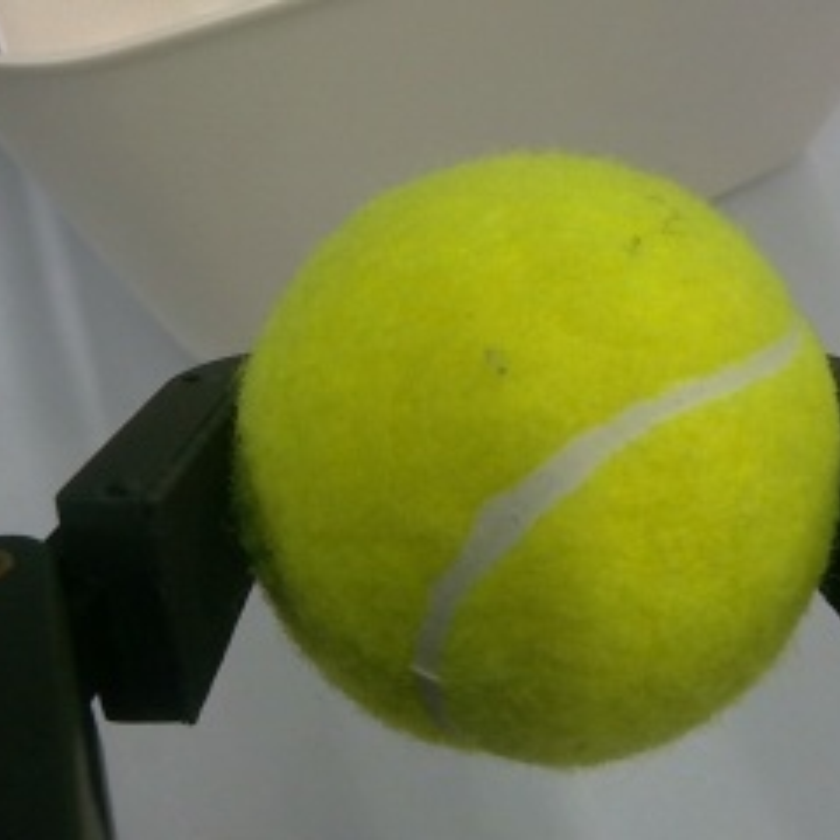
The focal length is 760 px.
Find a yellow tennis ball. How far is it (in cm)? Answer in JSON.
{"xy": [540, 460], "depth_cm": 6.4}
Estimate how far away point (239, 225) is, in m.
0.167
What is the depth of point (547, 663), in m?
0.066
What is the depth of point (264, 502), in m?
0.077
